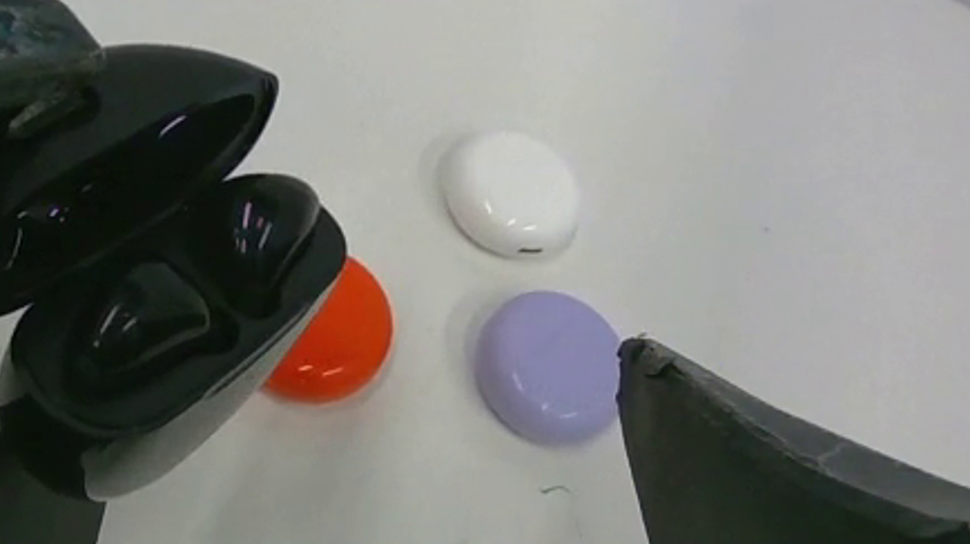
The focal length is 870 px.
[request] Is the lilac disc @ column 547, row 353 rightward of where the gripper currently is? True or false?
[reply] True.
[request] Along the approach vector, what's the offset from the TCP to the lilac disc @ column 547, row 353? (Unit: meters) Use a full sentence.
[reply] Ignoring sideways offset, the lilac disc @ column 547, row 353 is ahead of the fingertips along the gripper's pointing direction by 0.063 m.
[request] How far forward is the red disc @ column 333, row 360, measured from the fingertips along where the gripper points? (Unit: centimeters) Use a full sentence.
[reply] The forward offset of the red disc @ column 333, row 360 from the gripper's fingertips along the tool axis is 5.1 cm.
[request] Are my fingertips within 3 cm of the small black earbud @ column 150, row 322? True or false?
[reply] False.
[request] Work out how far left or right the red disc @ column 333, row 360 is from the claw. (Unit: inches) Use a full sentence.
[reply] The arm's lateral step to align the jaws with the red disc @ column 333, row 360 is 0.5 in to the left.
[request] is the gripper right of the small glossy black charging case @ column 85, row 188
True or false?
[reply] True.
